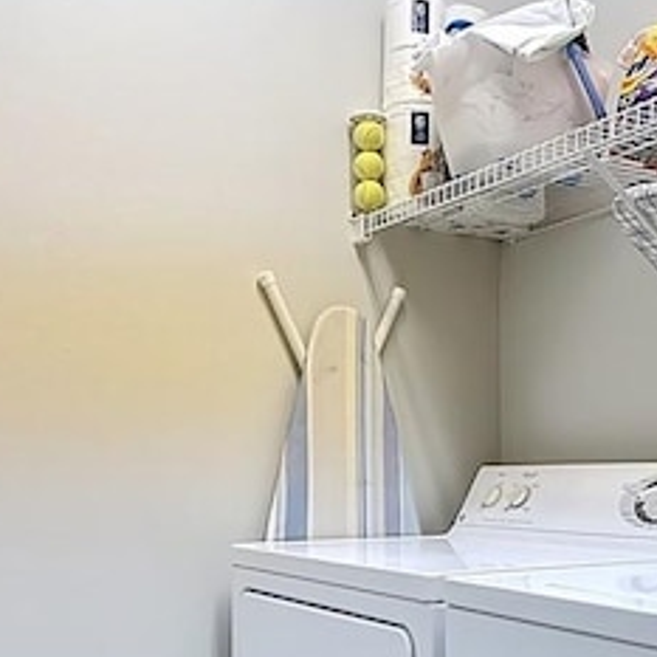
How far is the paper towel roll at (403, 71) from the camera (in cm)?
227.3
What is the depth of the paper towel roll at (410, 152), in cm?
225.0
